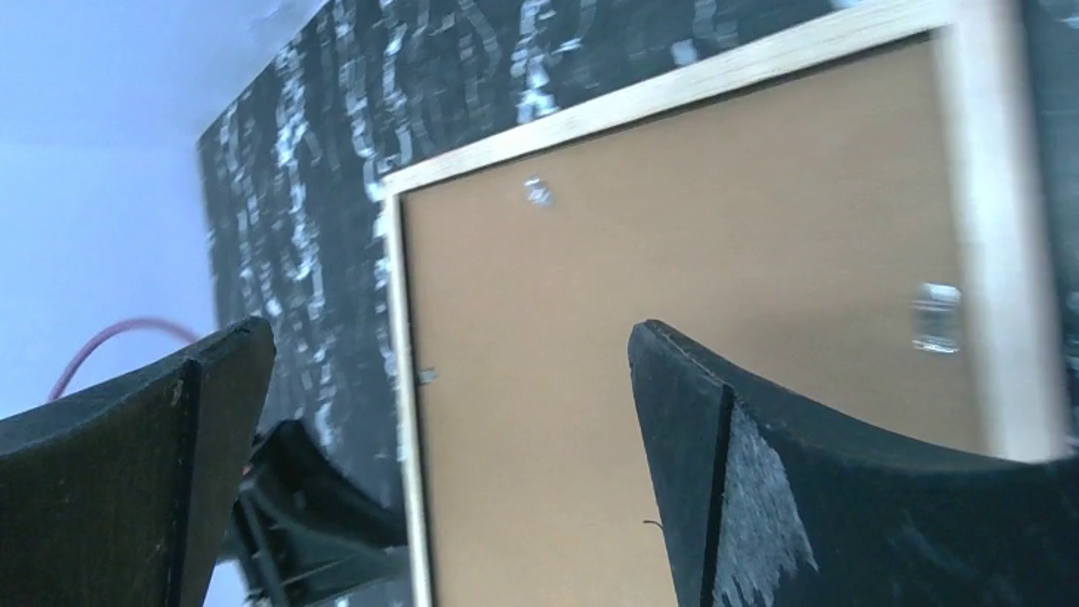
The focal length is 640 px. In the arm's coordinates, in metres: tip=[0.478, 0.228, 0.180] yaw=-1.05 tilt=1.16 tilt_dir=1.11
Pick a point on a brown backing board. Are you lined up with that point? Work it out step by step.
Brown backing board: pixel (748, 221)
Going straight down, the gripper lands at: (776, 300)
Gap right in the image ≈ -0.011 m
Gap up in the image ≈ 0.031 m
Image right, in the arm's axes = (cos(yaw), sin(yaw)) = (cos(-1.05), sin(-1.05)) = (0.498, -0.867)
Image up, in the arm's axes = (-sin(yaw), cos(yaw)) = (0.867, 0.498)
Move = gap right × image right + gap up × image up = -0.011 × (0.498, -0.867) + 0.031 × (0.867, 0.498) = (0.021, 0.025) m
New position = tip + move = (0.478, 0.228) + (0.021, 0.025) = (0.499, 0.253) m
Length of the move = √(0.021² + 0.025²) = 0.033 m
Lined up (within 0.02 m)? 0.033 ≥ 0.02, so no
